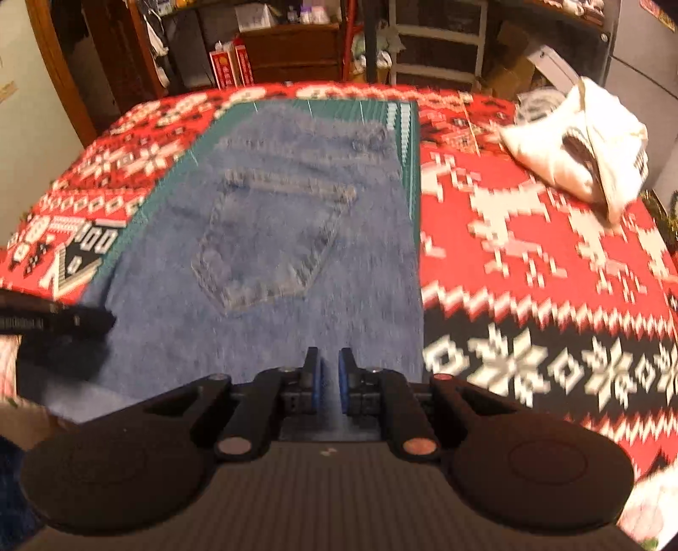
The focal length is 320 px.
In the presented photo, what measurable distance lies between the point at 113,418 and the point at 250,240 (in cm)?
19.2

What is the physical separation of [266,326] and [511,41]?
151.6 cm

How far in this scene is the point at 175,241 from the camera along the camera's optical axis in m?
0.244

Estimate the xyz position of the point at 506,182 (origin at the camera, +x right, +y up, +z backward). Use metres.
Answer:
(0.188, 0.100, -0.281)

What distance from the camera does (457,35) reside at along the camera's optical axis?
1.039 m

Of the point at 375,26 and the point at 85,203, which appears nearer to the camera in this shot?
the point at 85,203

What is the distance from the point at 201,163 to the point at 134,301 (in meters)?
0.148

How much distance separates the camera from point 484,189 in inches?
10.84

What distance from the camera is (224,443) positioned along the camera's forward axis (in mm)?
54

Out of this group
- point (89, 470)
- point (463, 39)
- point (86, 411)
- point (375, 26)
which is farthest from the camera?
point (463, 39)

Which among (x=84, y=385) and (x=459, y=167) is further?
(x=459, y=167)

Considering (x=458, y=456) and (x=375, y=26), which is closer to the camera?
(x=458, y=456)

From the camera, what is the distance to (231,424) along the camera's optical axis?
61 mm

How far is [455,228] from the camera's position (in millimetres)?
247

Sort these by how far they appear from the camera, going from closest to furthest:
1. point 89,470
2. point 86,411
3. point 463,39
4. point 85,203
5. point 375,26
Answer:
point 89,470 < point 86,411 < point 85,203 < point 375,26 < point 463,39

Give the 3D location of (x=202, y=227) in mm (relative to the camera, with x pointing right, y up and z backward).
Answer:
(-104, 42, -248)

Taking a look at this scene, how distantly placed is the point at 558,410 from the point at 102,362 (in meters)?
0.323

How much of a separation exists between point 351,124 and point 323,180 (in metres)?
0.103

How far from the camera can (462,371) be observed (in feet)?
0.579

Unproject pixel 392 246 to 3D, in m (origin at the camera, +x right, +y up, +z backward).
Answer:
(0.046, 0.023, -0.219)

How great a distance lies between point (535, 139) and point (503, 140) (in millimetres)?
53

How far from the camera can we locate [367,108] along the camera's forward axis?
396mm

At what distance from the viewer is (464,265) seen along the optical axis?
0.224 m
